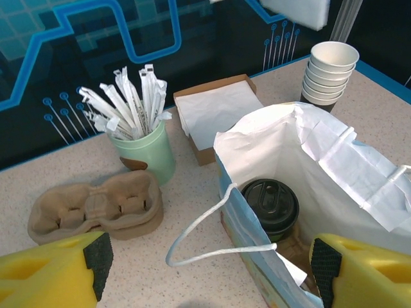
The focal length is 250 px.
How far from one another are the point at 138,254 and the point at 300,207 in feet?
0.984

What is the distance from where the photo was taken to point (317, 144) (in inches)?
11.74

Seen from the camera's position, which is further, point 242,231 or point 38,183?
point 38,183

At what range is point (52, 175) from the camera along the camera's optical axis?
0.581 m

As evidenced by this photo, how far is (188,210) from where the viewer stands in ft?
1.663

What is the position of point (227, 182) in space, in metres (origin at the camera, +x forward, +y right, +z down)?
(0.255, 0.023, 0.029)

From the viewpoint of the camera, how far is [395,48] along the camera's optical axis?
69.5cm

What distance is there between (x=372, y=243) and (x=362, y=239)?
0.041ft

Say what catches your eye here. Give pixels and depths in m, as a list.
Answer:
- coffee (270, 204): 0.361 m

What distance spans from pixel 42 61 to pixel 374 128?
762 millimetres

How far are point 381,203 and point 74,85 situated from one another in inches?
23.53

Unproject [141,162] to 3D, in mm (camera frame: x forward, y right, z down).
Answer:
(470, -120, 17)

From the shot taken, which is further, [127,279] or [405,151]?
[405,151]

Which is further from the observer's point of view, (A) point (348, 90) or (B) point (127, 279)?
(A) point (348, 90)

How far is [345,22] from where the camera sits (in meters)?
0.773

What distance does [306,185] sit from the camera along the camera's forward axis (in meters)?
0.355

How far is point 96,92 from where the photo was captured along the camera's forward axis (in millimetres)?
591

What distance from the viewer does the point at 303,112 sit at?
11.89 inches
